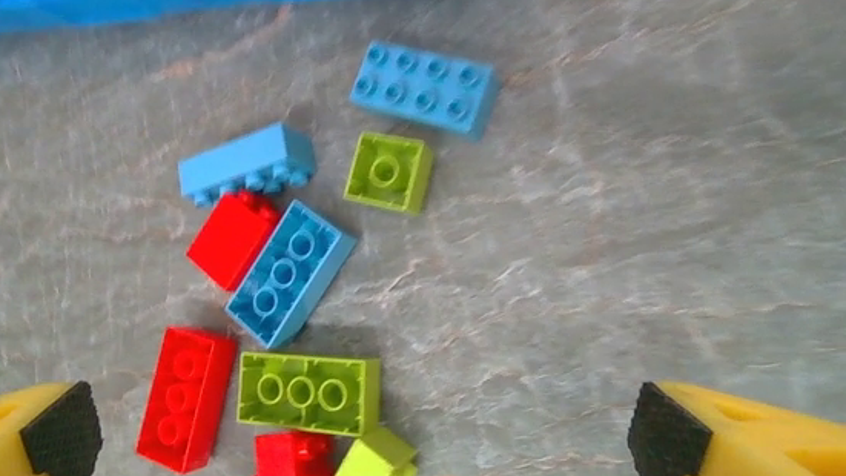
Operator: Based on the image, is the lime brick at (298, 392) less than 6 cm across? Return a boolean.
Robot: true
Operator: right or left: to end up in the horizontal centre of the frame, which way does the red lego at (195, 361) move?
Robot: right
Operator: Is the light-blue studded plastic brick at (304, 254) less wide than 2 cm? Return a boolean.
Robot: false
Operator: How far should the red lego at (195, 361) move left/right, up/down and forward/back, in the camera's frame, to reach where the lime brick at (298, 392) is?
Robot: right 5.2 cm, down 0.8 cm, back 1.9 cm
Operator: Is the light blue lego at (270, 158) too wide relative to a 4.6 cm gripper opening? Return a boolean.
Robot: false
Operator: I need to know whether the red lego at (195, 361) is narrow enough for fingers that open to 9 cm. Is it? Return a boolean.
Robot: true
Operator: which way does the light-blue studded plastic brick at (304, 254) move in the image to get to the red lego at (195, 361), up or down?
Robot: down
